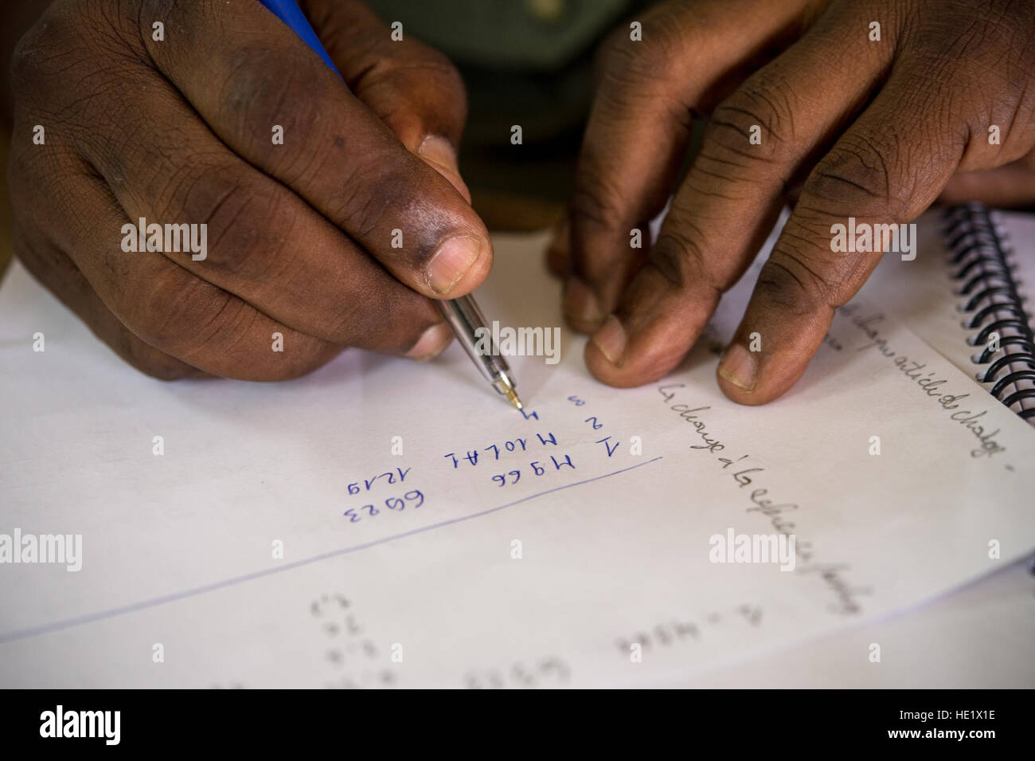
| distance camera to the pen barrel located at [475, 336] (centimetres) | 24.2 |
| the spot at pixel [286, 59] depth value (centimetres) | 21.7 |
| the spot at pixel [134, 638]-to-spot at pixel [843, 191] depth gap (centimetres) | 3.3 |
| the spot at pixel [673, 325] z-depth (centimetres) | 24.8 |
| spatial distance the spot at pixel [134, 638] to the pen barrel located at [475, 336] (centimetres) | 8.9 |
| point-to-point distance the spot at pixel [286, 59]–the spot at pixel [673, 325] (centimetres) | 9.6 |
